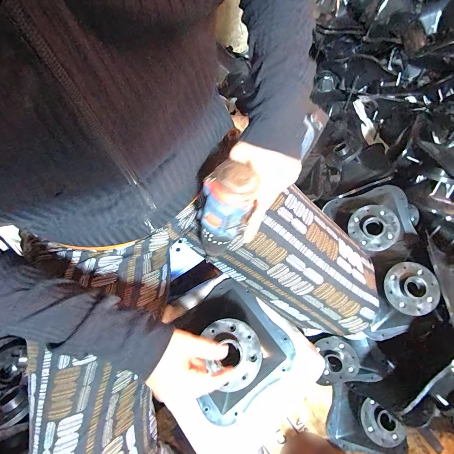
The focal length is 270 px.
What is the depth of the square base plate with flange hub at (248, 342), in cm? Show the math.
Opposite edges: (200, 408), (286, 334)
Real span ≈ 18.2 cm
Span in pixels = √((286 − 200)² + (408 − 334)²) = 113 px
Distance from the camera = focal length × real span / span in pixels = 270 × 18.2 / 113 = 43.5 cm
